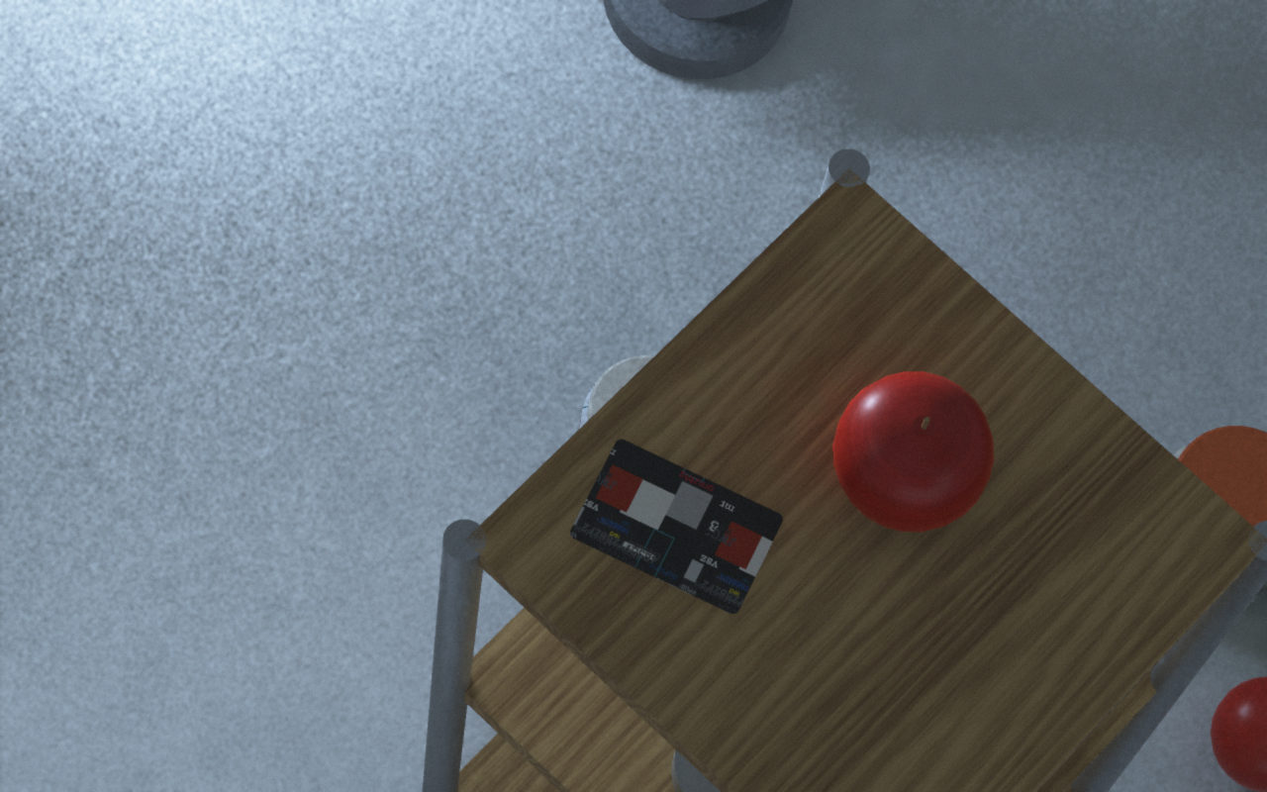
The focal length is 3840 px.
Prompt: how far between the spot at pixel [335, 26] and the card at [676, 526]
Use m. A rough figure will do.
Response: Around 0.7 m.

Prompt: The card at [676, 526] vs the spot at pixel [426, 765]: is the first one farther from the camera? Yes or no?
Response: No.

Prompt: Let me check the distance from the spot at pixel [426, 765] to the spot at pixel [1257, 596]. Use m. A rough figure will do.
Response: Around 0.5 m.

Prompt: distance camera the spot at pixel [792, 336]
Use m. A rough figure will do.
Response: Around 1.8 m.

